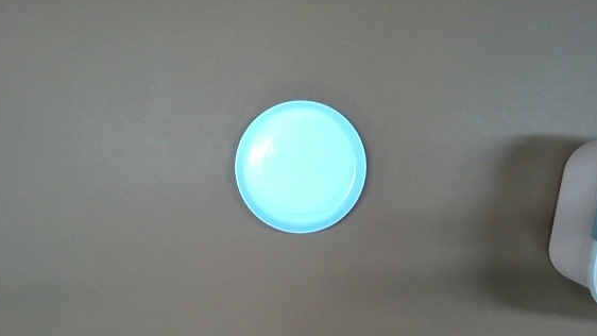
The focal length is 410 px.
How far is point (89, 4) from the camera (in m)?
0.59
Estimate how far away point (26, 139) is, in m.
0.62
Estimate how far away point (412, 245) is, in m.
0.61
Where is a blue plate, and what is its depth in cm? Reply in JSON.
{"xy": [301, 156], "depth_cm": 58.9}
